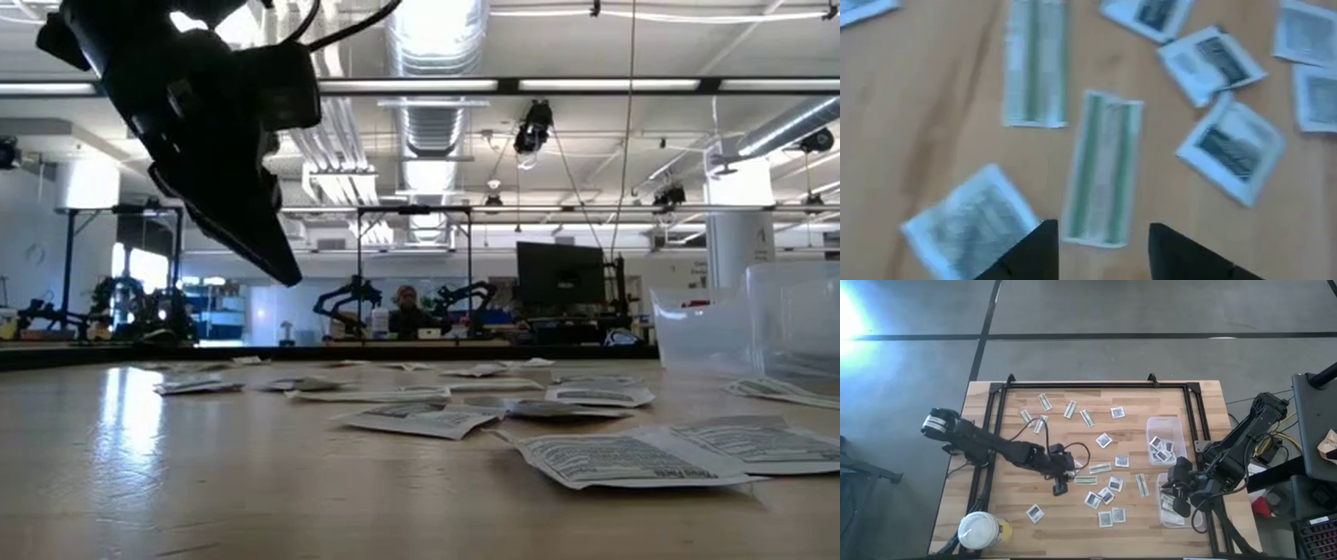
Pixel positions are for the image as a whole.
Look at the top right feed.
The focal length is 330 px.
**How far into the scene is the green-and-white strip located at (x=1104, y=167), counting from the camera in millimeters?**
188

**Please tell me how long the green-and-white strip located at (x=1104, y=167) is. Give it in millimeters.**
89

**The green-and-white strip located at (x=1104, y=167) — how wide is it in reality in millimeters?**
36

